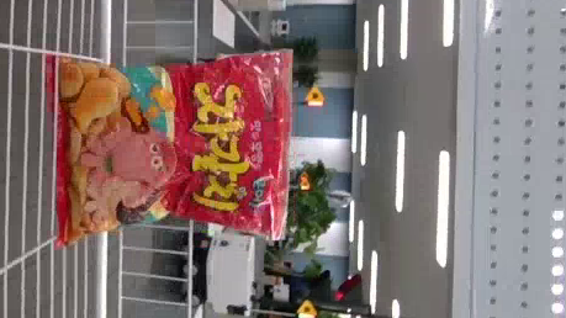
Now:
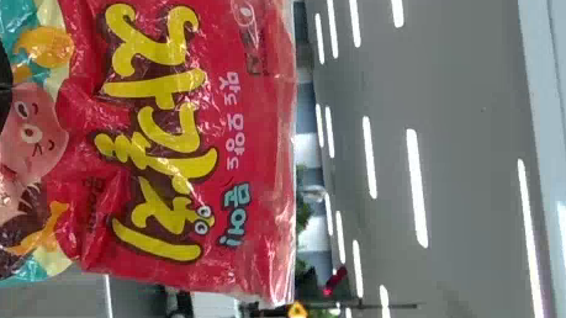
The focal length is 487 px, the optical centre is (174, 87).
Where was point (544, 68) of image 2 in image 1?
[466, 172]
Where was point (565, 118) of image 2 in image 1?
[474, 202]
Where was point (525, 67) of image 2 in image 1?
[456, 169]
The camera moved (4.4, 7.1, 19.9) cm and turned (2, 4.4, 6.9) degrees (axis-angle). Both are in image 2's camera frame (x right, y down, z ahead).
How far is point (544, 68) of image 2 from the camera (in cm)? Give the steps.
In image 1: (466, 172)
Lens distortion: too large to triangulate
Estimated depth ≈ 25.4 cm
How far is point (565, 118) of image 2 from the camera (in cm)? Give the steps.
In image 1: (474, 202)
Lens distortion: too large to triangulate
Estimated depth ≈ 25.2 cm
